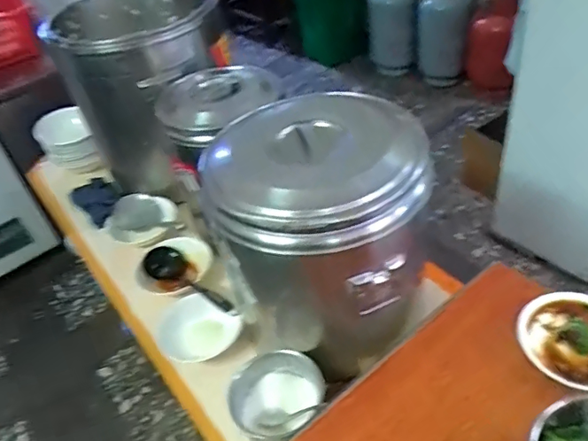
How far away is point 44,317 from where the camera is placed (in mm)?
1996

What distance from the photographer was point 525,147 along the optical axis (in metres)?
1.68

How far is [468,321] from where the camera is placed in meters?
0.83

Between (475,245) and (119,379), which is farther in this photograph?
(475,245)

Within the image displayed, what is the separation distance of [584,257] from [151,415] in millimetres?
1534

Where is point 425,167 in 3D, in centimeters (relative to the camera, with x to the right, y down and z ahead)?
(19.5, -7.8, 73.4)

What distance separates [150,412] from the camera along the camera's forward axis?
1.63 metres

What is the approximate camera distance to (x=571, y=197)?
5.448 ft

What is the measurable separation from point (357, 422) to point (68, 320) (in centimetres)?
157.0

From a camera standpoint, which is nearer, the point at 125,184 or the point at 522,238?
the point at 125,184

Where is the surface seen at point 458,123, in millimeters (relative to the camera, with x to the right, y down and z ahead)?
(885, -522, 2654)

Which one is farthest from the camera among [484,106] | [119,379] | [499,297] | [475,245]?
[484,106]

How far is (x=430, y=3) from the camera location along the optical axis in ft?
8.64

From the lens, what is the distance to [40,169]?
156.2cm

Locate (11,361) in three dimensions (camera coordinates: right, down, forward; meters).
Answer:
(-0.992, 0.497, 1.832)

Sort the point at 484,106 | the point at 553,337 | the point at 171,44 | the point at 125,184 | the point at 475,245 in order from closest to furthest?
the point at 553,337 → the point at 171,44 → the point at 125,184 → the point at 475,245 → the point at 484,106

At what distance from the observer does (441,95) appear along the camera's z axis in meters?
2.72

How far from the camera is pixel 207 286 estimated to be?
3.667ft

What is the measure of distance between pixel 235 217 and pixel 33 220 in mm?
1527

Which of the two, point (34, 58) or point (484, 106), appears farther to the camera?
point (484, 106)

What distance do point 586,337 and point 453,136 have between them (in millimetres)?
2053

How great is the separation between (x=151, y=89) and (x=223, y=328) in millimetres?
548

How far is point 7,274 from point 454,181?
190.8 cm
